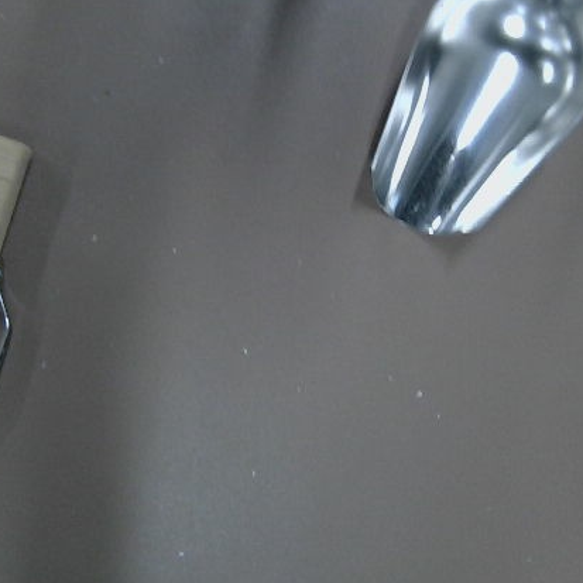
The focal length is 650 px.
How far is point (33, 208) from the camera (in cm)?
35.0
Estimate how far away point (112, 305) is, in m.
0.36
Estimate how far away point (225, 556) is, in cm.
36.8
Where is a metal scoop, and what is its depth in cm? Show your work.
Pixel: (507, 64)
Edges: (417, 40), (578, 120)
Apparent span = √((578 − 417)² + (120 − 40)²) = 180 px
Actual span ≈ 9.5 cm
Depth = focal length × actual span ÷ apparent span = 650 × 9.5 ÷ 180 = 34.3 cm
